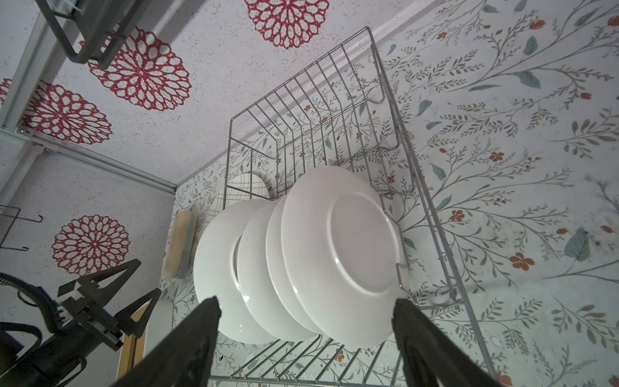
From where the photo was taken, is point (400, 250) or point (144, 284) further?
point (144, 284)

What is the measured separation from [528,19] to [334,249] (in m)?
0.442

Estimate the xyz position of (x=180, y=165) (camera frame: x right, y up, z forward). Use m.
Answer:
(-0.466, 0.079, 0.793)

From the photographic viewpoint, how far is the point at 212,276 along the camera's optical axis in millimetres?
283

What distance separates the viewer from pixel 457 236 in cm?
28.6

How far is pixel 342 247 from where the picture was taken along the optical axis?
222mm

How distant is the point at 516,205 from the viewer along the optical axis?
0.263 metres

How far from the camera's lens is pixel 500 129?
0.299 m

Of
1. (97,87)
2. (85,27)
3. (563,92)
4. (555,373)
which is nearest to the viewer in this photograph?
(555,373)

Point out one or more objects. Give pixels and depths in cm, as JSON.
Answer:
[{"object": "dish rack", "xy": [311, 107], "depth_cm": 54.3}]

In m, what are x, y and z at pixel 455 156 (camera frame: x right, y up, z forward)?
(0.219, 0.044, 0.319)

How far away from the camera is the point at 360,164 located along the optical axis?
0.406 m

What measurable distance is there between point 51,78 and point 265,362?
743 mm

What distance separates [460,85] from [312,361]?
1.544 ft

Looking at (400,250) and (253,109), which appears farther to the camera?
(253,109)

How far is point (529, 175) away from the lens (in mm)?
265

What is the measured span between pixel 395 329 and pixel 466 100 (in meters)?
0.372

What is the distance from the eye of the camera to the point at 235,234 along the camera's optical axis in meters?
0.313
